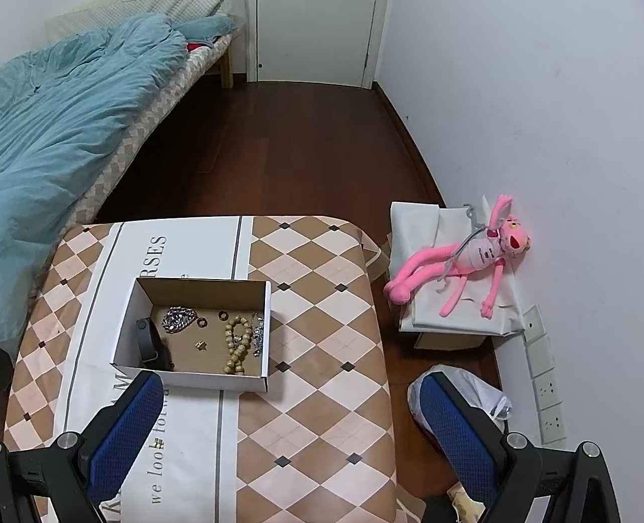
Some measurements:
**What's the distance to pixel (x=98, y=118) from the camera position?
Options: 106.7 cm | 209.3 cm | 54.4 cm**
54.4 cm

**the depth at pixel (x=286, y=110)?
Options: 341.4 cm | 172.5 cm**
172.5 cm

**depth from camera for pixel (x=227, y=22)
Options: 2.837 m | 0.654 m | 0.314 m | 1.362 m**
1.362 m

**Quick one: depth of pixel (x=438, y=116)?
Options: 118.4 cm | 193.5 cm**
118.4 cm

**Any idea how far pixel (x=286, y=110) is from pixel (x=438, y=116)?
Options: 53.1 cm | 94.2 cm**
94.2 cm

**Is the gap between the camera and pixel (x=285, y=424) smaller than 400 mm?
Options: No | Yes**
Yes

